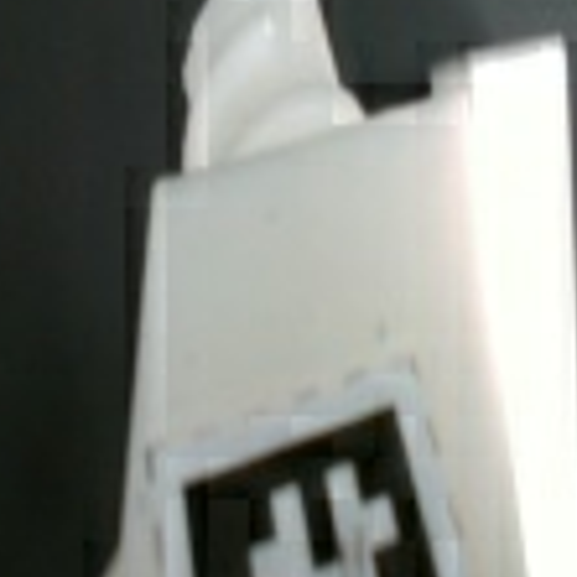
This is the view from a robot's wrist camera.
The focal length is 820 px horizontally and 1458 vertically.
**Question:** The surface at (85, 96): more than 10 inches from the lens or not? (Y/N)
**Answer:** N

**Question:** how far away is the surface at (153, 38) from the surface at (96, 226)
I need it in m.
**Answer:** approx. 0.03 meters

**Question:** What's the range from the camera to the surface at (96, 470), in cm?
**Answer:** approx. 20 centimeters

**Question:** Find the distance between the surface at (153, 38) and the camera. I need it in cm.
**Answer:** approx. 20 centimeters

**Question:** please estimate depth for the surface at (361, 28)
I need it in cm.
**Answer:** approx. 20 centimeters

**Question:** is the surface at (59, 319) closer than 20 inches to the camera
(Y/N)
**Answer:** Y

